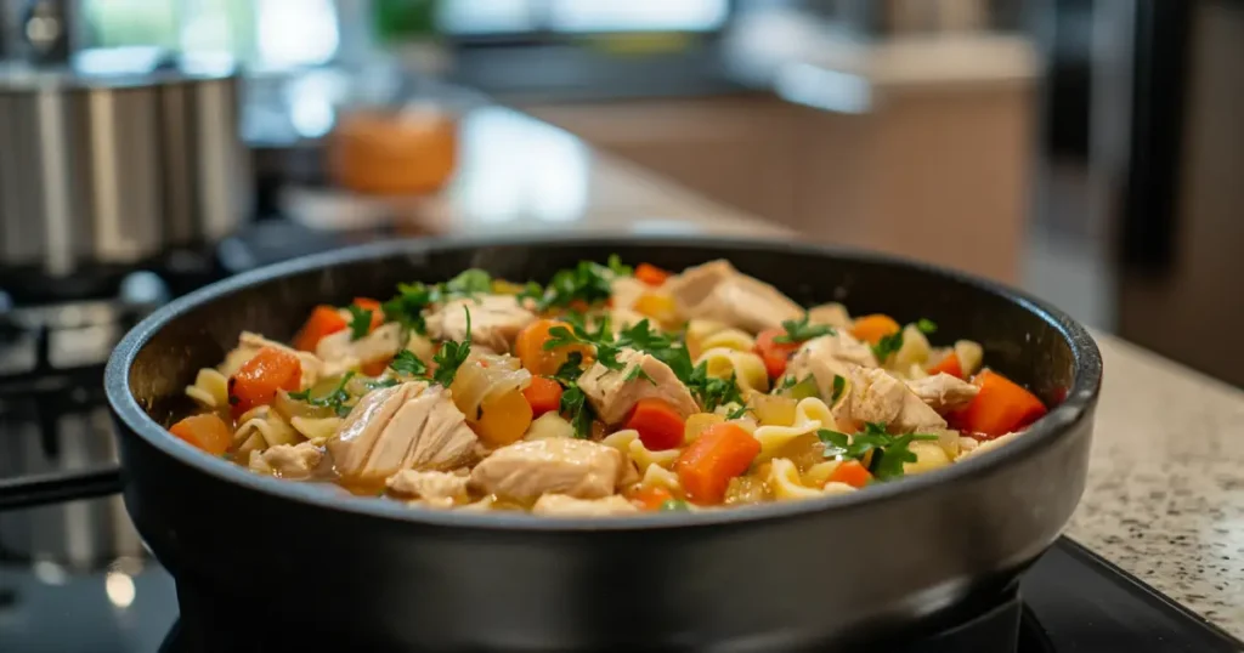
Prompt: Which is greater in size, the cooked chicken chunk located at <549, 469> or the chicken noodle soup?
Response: chicken noodle soup

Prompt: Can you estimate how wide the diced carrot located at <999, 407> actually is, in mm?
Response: 28

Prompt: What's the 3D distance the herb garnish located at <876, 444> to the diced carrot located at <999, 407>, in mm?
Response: 76

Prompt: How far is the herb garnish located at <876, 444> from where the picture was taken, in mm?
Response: 636

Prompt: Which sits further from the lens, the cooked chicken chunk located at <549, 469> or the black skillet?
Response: cooked chicken chunk

